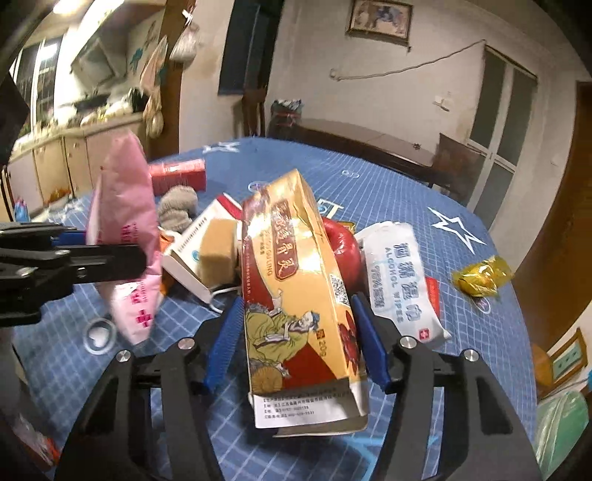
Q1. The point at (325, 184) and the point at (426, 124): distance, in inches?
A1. They're about 63.3 in apart.

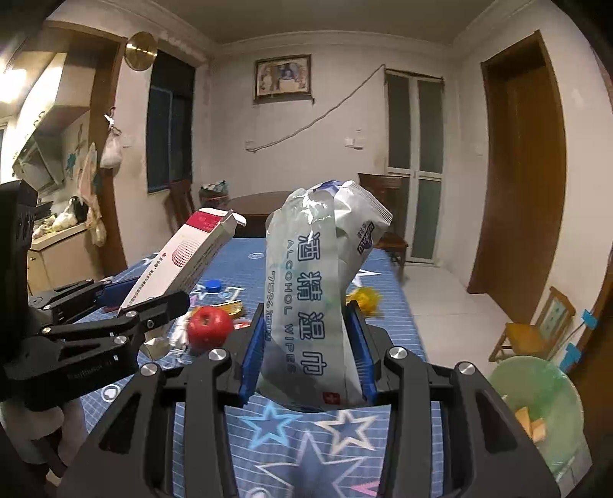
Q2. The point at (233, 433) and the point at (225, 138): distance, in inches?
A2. They're about 87.0 in apart.

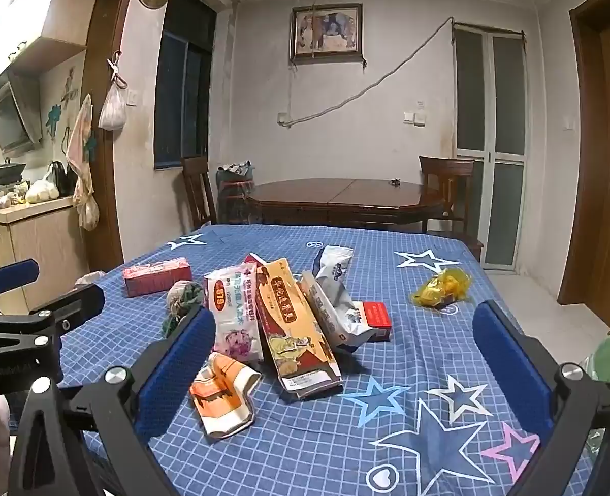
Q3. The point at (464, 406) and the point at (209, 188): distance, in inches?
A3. They're about 71.9 in apart.

